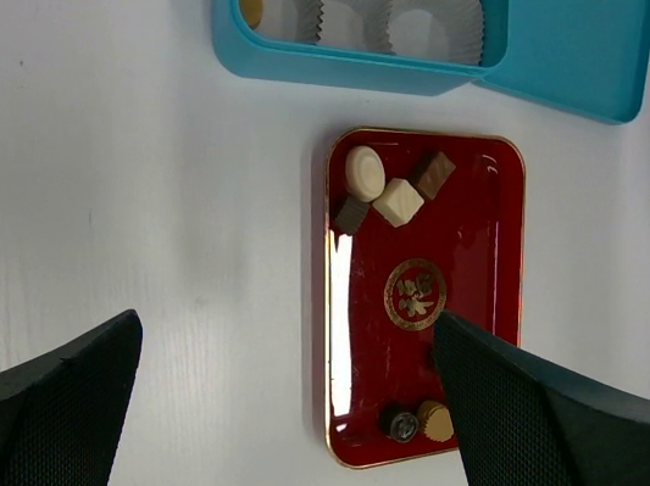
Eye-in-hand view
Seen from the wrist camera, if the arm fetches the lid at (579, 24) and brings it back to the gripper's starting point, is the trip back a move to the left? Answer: Yes
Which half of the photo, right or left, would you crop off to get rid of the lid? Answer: Right
